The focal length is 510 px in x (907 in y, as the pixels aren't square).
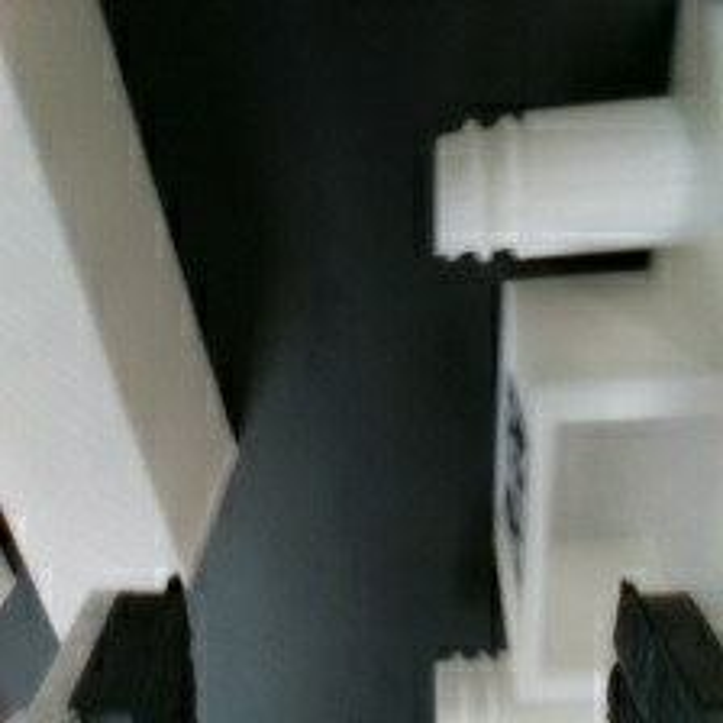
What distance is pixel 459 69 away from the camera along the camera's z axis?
10.4 cm

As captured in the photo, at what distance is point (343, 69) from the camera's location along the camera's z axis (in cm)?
10.6

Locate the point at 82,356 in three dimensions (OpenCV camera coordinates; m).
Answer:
(-0.050, 0.000, 0.091)

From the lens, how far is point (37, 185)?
0.084 metres

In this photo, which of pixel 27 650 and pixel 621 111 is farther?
pixel 27 650

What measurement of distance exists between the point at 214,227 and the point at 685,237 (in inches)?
3.74

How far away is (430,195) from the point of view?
0.363ft

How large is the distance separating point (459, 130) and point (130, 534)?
8.0 centimetres

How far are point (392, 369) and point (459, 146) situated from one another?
0.038 meters

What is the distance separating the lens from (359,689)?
5.68 inches

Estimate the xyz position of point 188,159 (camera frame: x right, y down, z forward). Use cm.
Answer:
(-3.9, -2.4, 11.3)

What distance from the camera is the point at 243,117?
0.110m

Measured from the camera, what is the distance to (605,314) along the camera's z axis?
0.102m

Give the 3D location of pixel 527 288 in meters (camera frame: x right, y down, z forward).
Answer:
(0.035, -0.008, 0.113)

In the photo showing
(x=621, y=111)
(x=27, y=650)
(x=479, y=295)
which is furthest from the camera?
(x=27, y=650)

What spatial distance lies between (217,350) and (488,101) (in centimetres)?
7.0

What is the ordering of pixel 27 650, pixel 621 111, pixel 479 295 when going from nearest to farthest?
1. pixel 621 111
2. pixel 479 295
3. pixel 27 650

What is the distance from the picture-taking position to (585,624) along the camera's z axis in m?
0.106

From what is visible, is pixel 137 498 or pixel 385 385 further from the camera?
pixel 385 385

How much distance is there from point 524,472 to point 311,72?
6.3 centimetres

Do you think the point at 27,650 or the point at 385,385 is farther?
the point at 27,650

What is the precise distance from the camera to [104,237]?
96mm
